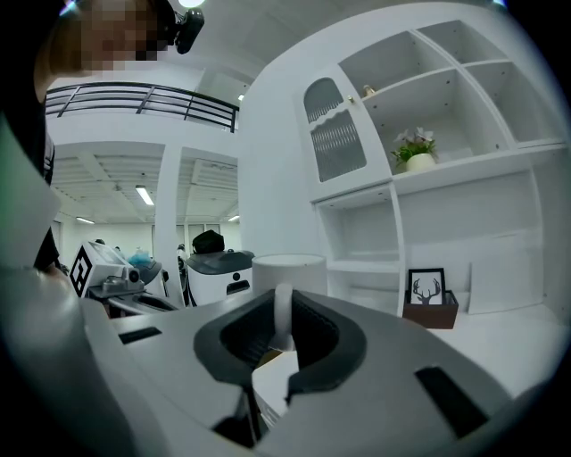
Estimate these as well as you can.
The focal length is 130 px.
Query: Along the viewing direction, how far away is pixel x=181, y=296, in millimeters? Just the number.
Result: 1132
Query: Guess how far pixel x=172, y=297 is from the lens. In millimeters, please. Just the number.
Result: 1061
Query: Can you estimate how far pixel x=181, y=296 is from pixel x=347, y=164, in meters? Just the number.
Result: 1.793
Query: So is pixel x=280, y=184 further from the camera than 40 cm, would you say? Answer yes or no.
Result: yes
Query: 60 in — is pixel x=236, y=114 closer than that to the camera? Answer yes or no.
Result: no
